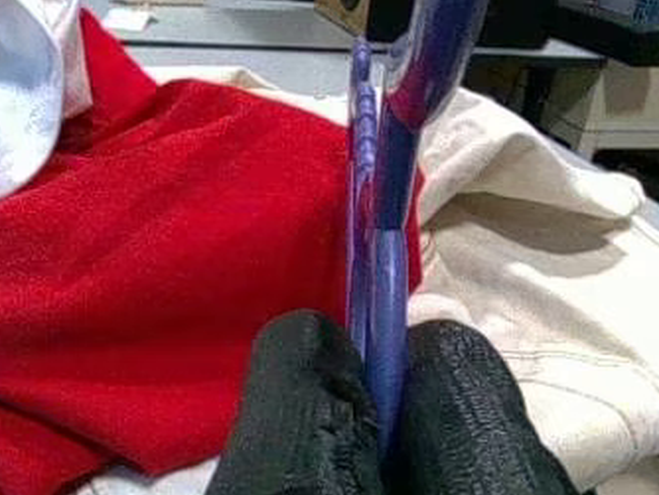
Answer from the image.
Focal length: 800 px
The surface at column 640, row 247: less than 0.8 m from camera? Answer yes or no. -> yes
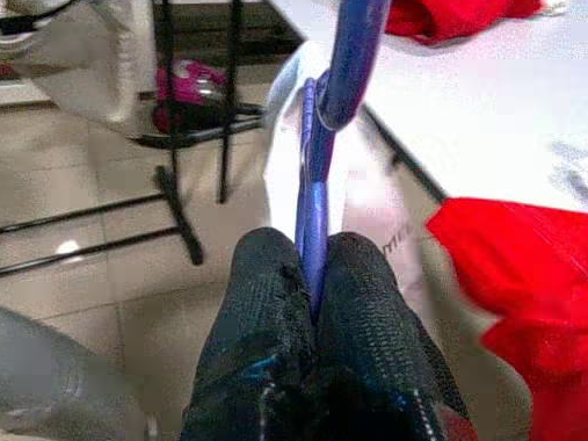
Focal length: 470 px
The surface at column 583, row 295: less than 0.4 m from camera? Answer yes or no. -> yes
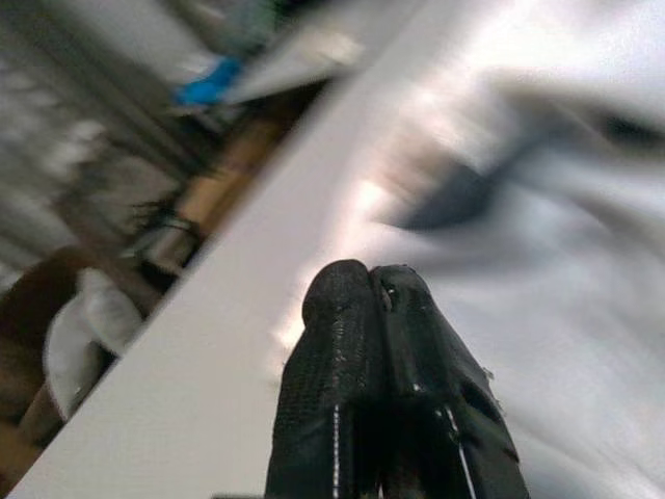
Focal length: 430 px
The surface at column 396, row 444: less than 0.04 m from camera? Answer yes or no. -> no
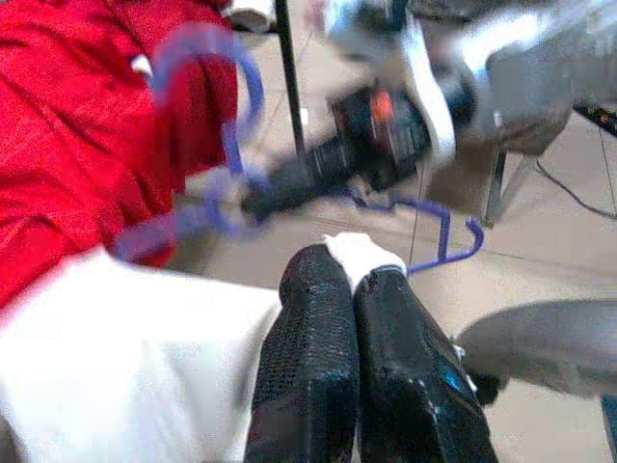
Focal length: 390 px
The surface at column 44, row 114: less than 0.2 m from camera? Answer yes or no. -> no
